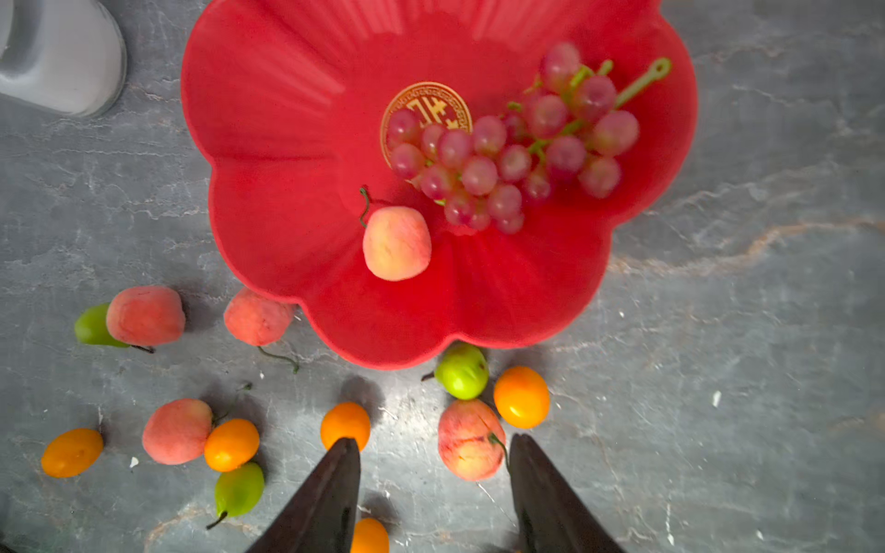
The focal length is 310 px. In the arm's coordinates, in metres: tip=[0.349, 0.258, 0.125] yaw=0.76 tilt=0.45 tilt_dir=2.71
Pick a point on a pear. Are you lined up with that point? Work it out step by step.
Pear: at (462, 370)
Going straight down, the gripper lands at: (457, 357)
Offset right in the picture ≈ 0.004 m
Offset up in the picture ≈ -0.006 m
Picture right, in the arm's axes = (cos(yaw), sin(yaw)) = (cos(0.76), sin(0.76)) = (0.725, 0.689)
Picture up, in the arm's axes = (-sin(yaw), cos(yaw)) = (-0.689, 0.725)
Move = offset right * picture right + offset up * picture up = 0.004 * (0.725, 0.689) + (-0.006) * (-0.689, 0.725) = (0.007, -0.002) m
Target = tip + move = (0.349, 0.258) + (0.007, -0.002) = (0.356, 0.256) m
Length of the move = sqrt(0.007^2 + (-0.002)^2) = 0.007 m
Lined up (within 0.02 m)? 0.007 < 0.02, so yes
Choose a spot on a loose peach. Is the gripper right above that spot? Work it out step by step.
Loose peach: at (472, 441)
Going straight down, the gripper lands at: (457, 357)
Offset right in the picture ≈ 0.010 m
Offset up in the picture ≈ -0.043 m
Picture right, in the arm's axes = (cos(yaw), sin(yaw)) = (cos(0.76), sin(0.76)) = (0.725, 0.689)
Picture up, in the arm's axes = (-sin(yaw), cos(yaw)) = (-0.689, 0.725)
Move = offset right * picture right + offset up * picture up = 0.010 * (0.725, 0.689) + (-0.043) * (-0.689, 0.725) = (0.037, -0.024) m
Target = tip + move = (0.349, 0.258) + (0.037, -0.024) = (0.386, 0.234) m
Length of the move = sqrt(0.037^2 + (-0.024)^2) = 0.044 m
Lined up (within 0.02 m)? 0.044 >= 0.02, so no
